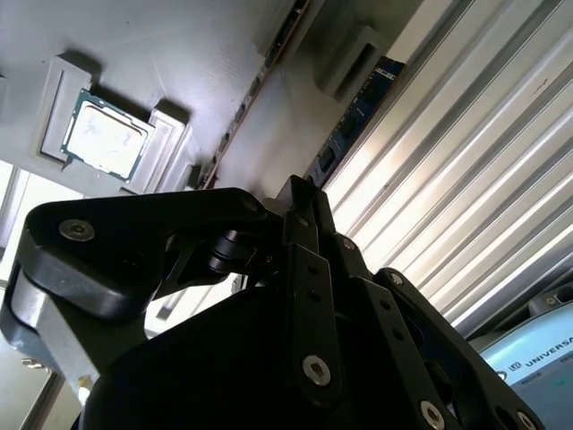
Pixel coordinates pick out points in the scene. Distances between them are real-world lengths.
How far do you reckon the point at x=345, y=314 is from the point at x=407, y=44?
155 millimeters
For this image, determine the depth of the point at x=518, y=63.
194 millimeters
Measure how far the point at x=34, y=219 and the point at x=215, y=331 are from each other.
42 millimeters
